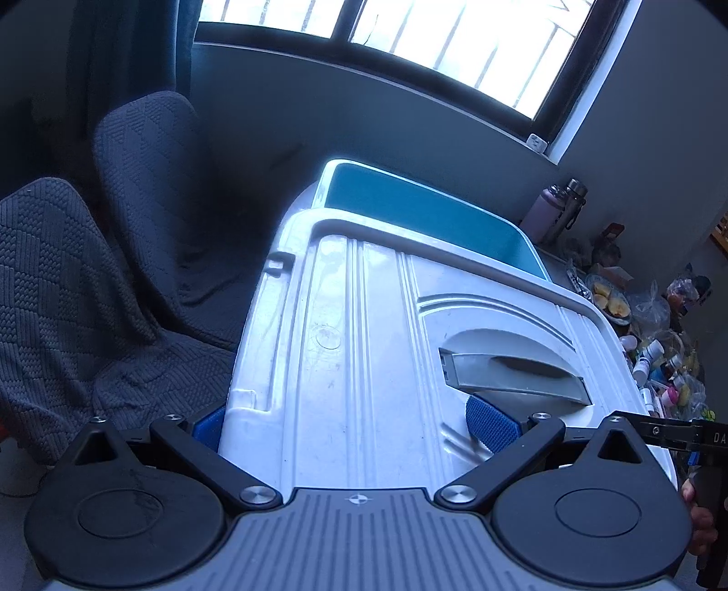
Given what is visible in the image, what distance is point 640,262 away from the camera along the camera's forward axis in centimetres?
98.5

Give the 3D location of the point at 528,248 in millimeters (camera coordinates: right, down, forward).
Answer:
(253, -99, 461)

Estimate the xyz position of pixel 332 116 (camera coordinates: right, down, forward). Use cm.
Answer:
(-7.6, -56.4, 85.5)

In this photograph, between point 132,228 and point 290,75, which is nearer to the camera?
point 132,228

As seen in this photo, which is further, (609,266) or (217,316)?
(609,266)

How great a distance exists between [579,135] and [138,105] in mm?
1173

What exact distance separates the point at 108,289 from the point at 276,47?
2.747ft

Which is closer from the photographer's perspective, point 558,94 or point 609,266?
point 558,94

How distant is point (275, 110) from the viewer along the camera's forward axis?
84.7 centimetres

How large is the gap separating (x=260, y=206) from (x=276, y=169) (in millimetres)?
149

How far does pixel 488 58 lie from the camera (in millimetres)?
806

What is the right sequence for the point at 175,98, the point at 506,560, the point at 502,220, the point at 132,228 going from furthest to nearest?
1. the point at 175,98
2. the point at 132,228
3. the point at 502,220
4. the point at 506,560

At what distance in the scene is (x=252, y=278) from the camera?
2.966 ft

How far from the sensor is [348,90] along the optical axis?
0.797 metres

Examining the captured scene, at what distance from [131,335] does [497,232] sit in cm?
74.9

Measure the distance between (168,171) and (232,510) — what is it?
2.810 ft

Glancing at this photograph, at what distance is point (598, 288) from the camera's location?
0.855 metres

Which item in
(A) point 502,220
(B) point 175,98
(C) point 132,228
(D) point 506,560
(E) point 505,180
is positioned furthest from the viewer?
(E) point 505,180

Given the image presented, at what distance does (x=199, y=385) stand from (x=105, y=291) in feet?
0.922

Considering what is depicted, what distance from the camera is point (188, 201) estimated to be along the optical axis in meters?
0.809

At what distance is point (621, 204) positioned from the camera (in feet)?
2.831

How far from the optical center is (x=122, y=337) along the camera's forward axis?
608 mm

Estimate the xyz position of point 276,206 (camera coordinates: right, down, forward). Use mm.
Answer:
(-276, -360, 1075)
